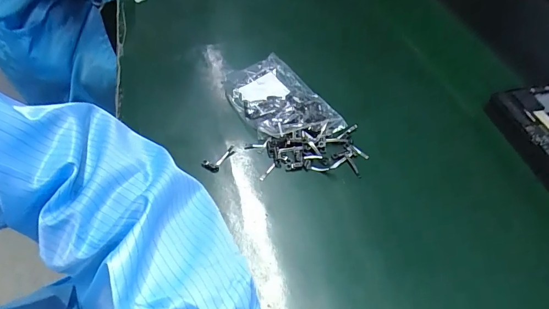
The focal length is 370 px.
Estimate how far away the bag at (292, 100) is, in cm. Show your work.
Edges: (224, 79), (347, 126)
Physical size ≈ 14.8 cm
Size in the image = √((347 − 224)² + (126 − 79)²) = 132 px
Depth = focal length × physical size ÷ size in the image = 370 × 14.8 ÷ 132 = 41.5 cm
